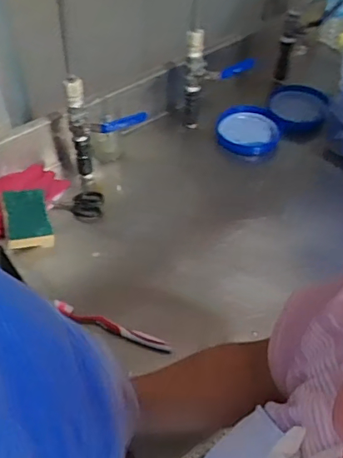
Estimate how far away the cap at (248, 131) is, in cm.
98.0
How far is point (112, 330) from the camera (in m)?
0.705
